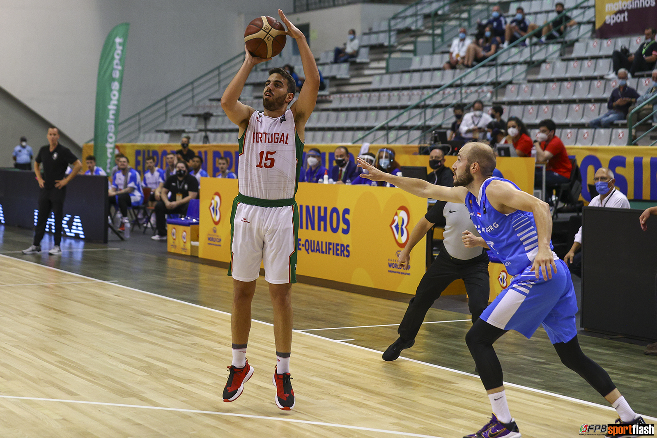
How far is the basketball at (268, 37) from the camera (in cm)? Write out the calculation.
Endpoints: (244, 33), (287, 33)
True size: about 26.3 cm
Apparent size = 287 - 244 = 43 px
Focal length: about 780 px
Depth = focal length * true size / apparent size = 780 * 26.3 / 43 = 477.1 cm
